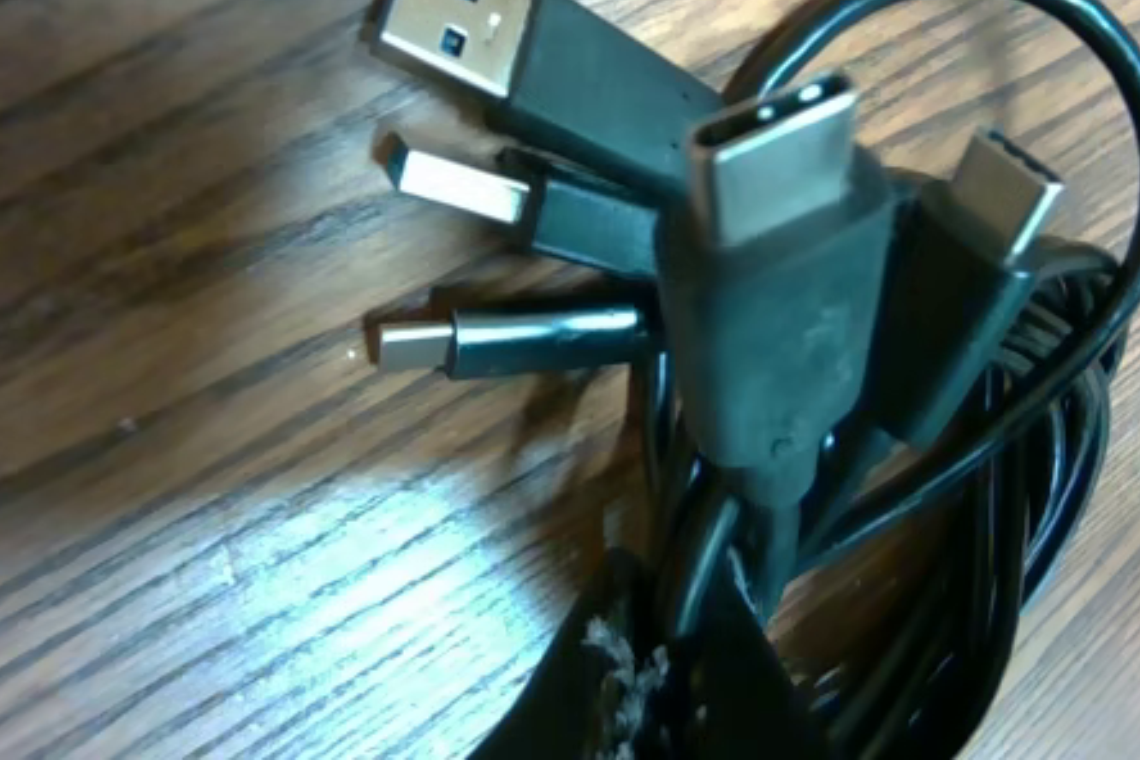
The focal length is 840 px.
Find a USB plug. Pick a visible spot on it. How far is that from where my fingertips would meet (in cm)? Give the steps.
Where the fingertips would meet: at (669, 595), depth ≈ 9.5 cm
USB plug: at (591, 101), depth ≈ 8.9 cm
Forward = object depth - fingertip depth = 8.9 - 9.5 = -0.6 cm
Right of the fingertips ≈ -0.8 cm
Down from the fingertips ≈ -5.5 cm
Total distance = √(forward² + right² + down²) = √((-0.6)² + (-0.8)² + (-5.5)²) = 5.6 cm
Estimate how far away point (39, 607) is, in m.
0.084
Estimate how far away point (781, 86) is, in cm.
10.6
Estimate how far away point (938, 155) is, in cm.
12.8
